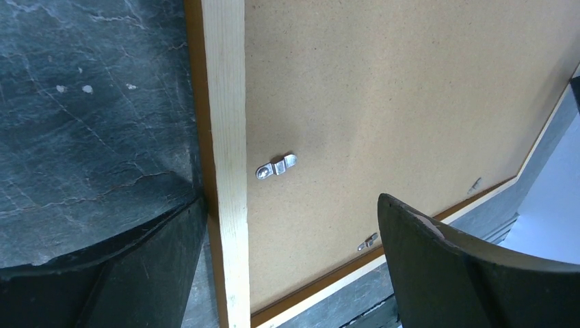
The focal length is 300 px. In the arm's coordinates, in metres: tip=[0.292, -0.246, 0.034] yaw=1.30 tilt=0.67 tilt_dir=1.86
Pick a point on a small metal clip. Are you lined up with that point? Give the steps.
Small metal clip: at (271, 169)
Where the gripper would land if lowered vertically: (269, 182)
Gap right in the image ≈ 0.000 m
Gap up in the image ≈ 0.009 m
Image right, in the arm's axes = (cos(yaw), sin(yaw)) = (cos(1.30), sin(1.30)) = (0.267, 0.964)
Image up, in the arm's axes = (-sin(yaw), cos(yaw)) = (-0.964, 0.267)
Move = gap right × image right + gap up × image up = 0.000 × (0.267, 0.964) + 0.009 × (-0.964, 0.267) = (-0.009, 0.002) m
Goal = tip + move = (0.292, -0.246) + (-0.009, 0.002) = (0.283, -0.244) m
Length of the move = √((-0.009)² + 0.002²) = 0.009 m
Lined up (within 0.02 m)? 0.009 < 0.02, so yes
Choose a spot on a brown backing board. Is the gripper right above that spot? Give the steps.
Brown backing board: at (395, 85)
Where the gripper would land if lowered vertically: (269, 182)
Gap right in the image ≈ 0.093 m
Gap up in the image ≈ 0.039 m
Image right, in the arm's axes = (cos(yaw), sin(yaw)) = (cos(1.30), sin(1.30)) = (0.267, 0.964)
Image up, in the arm's axes = (-sin(yaw), cos(yaw)) = (-0.964, 0.267)
Move = gap right × image right + gap up × image up = 0.093 × (0.267, 0.964) + 0.039 × (-0.964, 0.267) = (-0.013, 0.100) m
Goal = tip + move = (0.292, -0.246) + (-0.013, 0.100) = (0.279, -0.146) m
Length of the move = √((-0.013)² + 0.100²) = 0.101 m
Lined up (within 0.02 m)? 0.101 ≥ 0.02, so no
